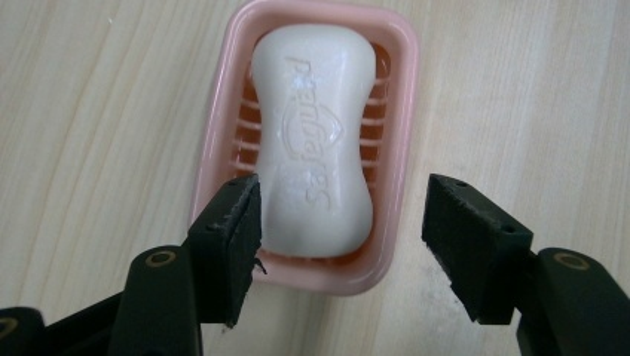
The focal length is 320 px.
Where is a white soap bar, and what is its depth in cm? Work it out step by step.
Location: (314, 63)
Edge pixels: (313, 25), (313, 257)
Span in the image = 257 - 25 = 232 px
Actual span ≈ 8.8 cm
Distance = focal length · actual span / span in the image = 320 · 8.8 / 232 = 12.1 cm
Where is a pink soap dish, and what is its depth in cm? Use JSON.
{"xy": [342, 276], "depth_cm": 12.8}
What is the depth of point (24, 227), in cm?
16.7
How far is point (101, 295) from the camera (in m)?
0.162
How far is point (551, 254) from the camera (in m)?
0.067
